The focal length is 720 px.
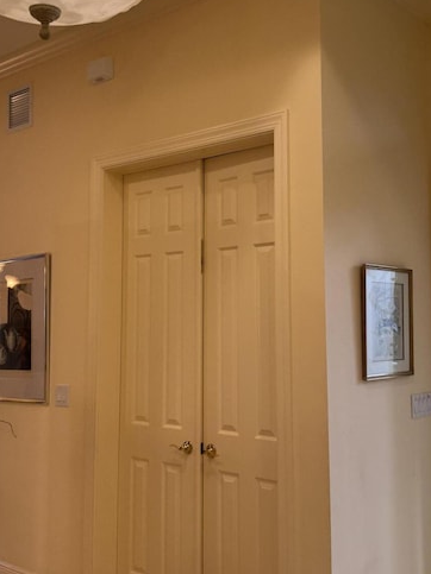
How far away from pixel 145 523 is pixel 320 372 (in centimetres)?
136

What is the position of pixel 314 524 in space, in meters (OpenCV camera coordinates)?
(0.37, 0.89, 2.72)

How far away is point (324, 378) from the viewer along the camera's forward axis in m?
2.71

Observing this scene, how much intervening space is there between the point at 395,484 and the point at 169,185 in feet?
5.60

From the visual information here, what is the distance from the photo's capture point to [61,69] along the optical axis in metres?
3.89

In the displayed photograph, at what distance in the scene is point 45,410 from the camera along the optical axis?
12.7ft

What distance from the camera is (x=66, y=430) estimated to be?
3744 mm

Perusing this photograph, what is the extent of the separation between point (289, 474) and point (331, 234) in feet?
3.08

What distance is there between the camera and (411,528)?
3.15 m

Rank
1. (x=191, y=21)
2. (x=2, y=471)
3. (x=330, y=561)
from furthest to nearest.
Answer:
(x=2, y=471) → (x=191, y=21) → (x=330, y=561)

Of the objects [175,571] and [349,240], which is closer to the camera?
[349,240]

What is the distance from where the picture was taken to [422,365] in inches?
130

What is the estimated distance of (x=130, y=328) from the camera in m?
3.64

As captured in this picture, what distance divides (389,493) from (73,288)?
6.07ft

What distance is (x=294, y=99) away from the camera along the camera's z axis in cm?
283

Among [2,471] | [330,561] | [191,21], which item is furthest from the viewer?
[2,471]

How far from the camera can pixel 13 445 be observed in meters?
4.06

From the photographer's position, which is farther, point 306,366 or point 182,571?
point 182,571

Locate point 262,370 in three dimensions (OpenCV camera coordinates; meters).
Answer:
(0.20, 0.35, 3.07)

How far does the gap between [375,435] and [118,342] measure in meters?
1.38

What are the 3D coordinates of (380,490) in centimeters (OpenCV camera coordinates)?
(68, 84, 297)

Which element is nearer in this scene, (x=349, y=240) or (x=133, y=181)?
(x=349, y=240)

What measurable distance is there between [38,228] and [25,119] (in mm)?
665
